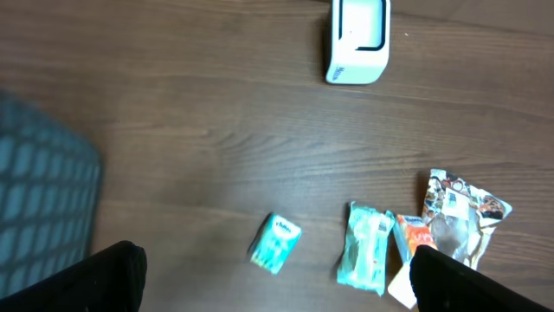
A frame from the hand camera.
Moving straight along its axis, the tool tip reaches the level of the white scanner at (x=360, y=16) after 387 millimeters.
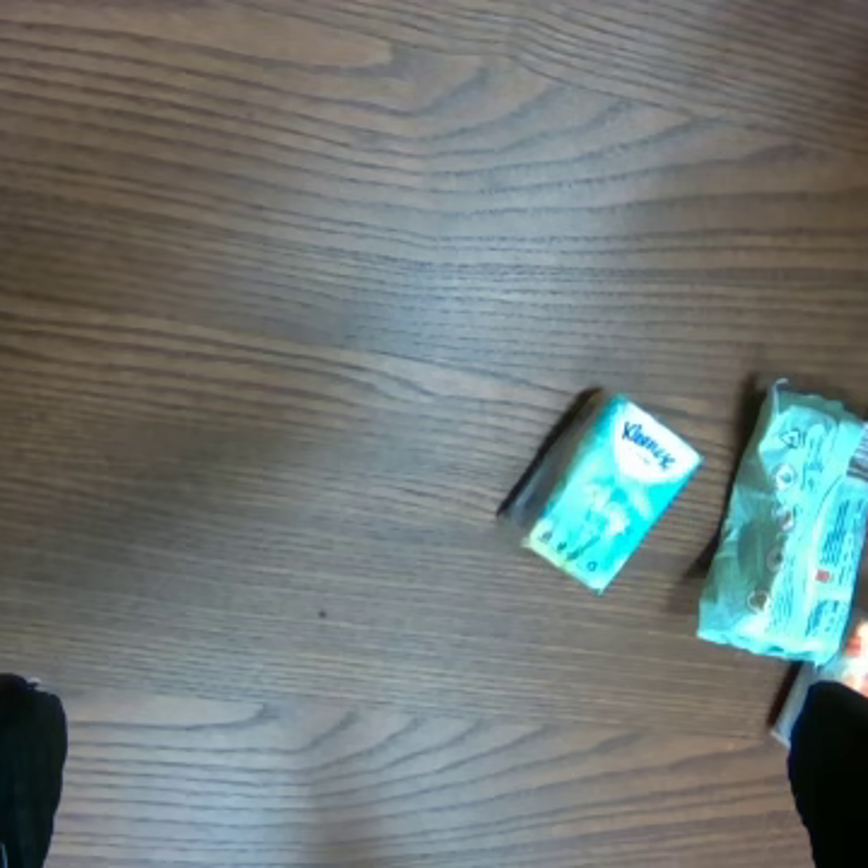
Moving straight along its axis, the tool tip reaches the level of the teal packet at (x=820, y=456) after 233 millimeters.
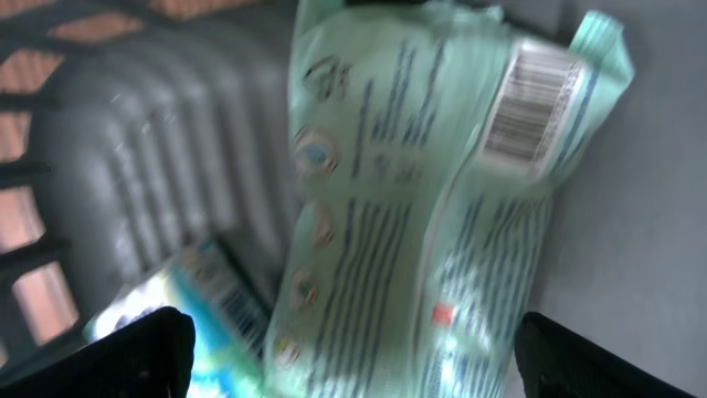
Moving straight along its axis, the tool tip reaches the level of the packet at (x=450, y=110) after 11 millimeters.
